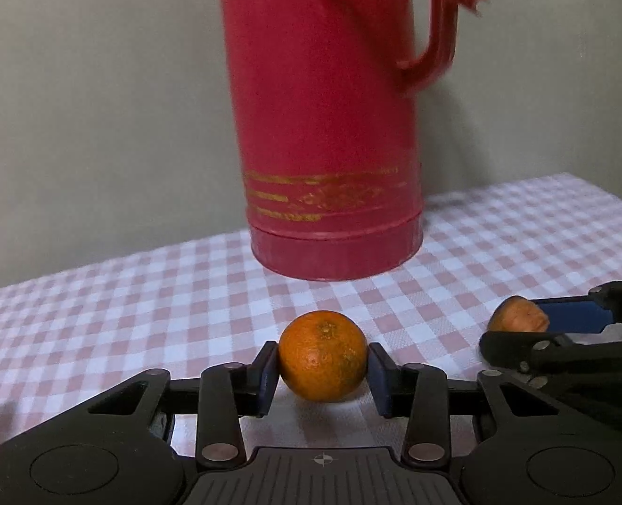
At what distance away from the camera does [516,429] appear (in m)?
0.060

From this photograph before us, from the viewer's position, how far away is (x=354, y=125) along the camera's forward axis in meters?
0.211

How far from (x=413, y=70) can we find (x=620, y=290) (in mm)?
177

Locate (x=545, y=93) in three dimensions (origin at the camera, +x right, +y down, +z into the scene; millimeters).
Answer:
(333, -232, 385)

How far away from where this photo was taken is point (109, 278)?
0.282m

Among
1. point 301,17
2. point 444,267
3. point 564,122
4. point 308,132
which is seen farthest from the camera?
point 564,122

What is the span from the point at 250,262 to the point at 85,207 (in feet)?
0.724

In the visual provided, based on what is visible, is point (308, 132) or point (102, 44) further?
point (102, 44)

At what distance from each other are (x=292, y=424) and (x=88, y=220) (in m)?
0.335

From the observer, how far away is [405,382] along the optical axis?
10.1 cm

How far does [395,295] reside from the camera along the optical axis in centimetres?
22.6

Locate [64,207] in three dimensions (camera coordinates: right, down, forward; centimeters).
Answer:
(-28.2, -5.4, 32.8)

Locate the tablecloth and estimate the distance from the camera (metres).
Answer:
(135, 307), 0.239 metres

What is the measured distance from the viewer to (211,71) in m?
0.307

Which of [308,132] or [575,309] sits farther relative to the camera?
[308,132]

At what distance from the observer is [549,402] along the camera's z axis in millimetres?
68

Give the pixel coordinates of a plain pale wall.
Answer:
(88, 105)

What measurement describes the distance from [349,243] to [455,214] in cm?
14.1

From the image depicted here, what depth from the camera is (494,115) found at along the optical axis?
1.270 feet
